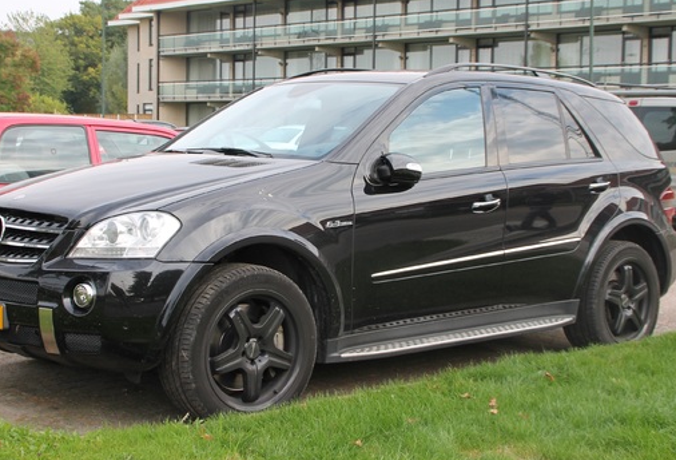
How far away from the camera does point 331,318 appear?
4938mm

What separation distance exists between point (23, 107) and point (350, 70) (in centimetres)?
6037

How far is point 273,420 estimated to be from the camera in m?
4.25

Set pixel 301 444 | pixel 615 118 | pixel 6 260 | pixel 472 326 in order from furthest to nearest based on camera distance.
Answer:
pixel 615 118, pixel 472 326, pixel 6 260, pixel 301 444

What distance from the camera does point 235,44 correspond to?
55.6 m

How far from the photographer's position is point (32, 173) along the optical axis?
7389 millimetres

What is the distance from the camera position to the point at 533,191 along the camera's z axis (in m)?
5.90

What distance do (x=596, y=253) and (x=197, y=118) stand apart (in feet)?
183

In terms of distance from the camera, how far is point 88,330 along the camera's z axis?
14.2 ft

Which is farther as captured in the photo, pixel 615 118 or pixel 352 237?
pixel 615 118

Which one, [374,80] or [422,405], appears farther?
[374,80]

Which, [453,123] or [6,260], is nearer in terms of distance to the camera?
[6,260]

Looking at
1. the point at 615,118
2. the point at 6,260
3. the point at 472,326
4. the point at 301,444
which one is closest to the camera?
the point at 301,444

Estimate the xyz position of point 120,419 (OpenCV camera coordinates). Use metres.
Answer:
(-1.05, 0.91, 4.72)

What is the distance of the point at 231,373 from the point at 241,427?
1.73 feet

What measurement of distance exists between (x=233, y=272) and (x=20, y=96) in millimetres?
62302

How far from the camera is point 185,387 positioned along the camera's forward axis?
14.3ft

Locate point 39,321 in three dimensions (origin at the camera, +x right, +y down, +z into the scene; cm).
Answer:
(-136, 42, 442)

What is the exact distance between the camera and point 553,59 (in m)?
43.2

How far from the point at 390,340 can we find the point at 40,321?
5.92 ft

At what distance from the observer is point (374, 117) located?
17.6 feet

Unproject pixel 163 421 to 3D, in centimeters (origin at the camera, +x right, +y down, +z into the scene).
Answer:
(-82, 90, 459)

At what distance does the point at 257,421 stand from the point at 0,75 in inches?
2453
